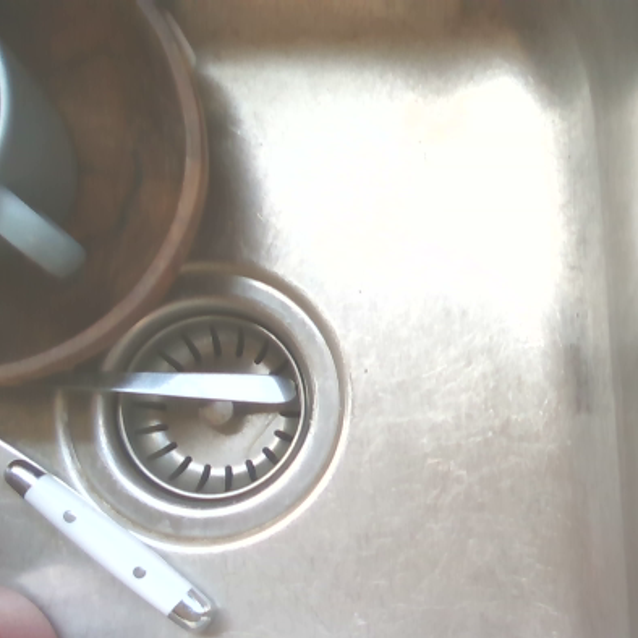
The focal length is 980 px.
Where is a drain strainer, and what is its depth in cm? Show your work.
Location: (196, 449)
Edges: (119, 407), (305, 407)
Span in pixels = 305 − 119 = 186 px
Physical span ≈ 7.8 cm
Distance from the camera = focal length × physical span / span in pixels = 980 × 7.8 / 186 = 41.1 cm
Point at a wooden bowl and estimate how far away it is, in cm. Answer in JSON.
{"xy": [106, 60], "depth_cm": 40.3}
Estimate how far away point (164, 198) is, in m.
0.40
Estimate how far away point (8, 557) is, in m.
0.41
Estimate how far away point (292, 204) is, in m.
0.42
